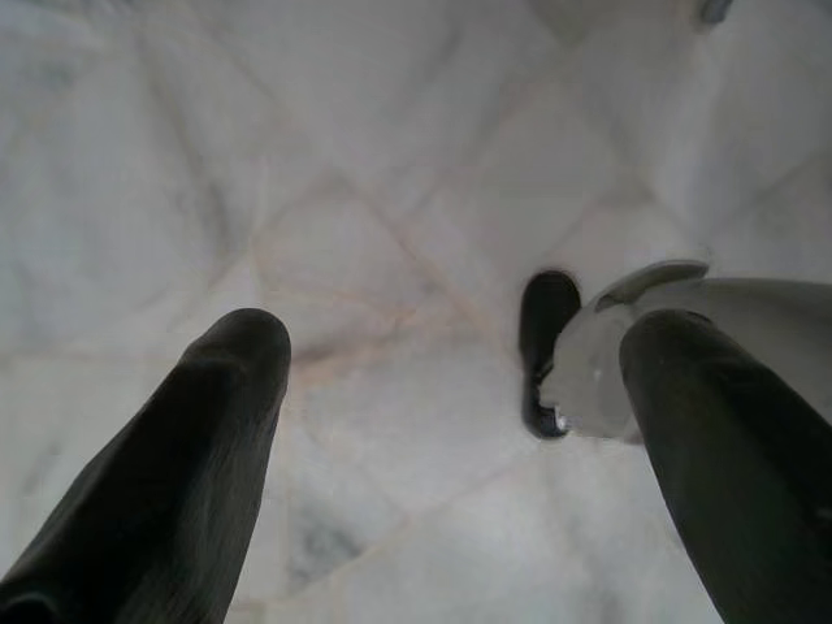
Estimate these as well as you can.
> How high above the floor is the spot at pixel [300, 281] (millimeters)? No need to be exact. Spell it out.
Zero millimetres.
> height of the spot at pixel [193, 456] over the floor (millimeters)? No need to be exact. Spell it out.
Five hundred thirty-six millimetres.
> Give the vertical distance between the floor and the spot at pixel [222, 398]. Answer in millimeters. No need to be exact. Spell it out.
Five hundred twenty-seven millimetres.
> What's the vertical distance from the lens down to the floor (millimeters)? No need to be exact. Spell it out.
Five hundred ninety-five millimetres.
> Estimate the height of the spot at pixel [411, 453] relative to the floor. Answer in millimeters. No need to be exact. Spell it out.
Zero millimetres.
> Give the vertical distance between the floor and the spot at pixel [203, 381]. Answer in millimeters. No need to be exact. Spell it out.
Five hundred twenty-five millimetres.
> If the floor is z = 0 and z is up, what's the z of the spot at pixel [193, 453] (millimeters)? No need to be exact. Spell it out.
Five hundred thirty-six millimetres.
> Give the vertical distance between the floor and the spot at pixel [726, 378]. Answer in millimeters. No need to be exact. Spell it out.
Five hundred eighteen millimetres.
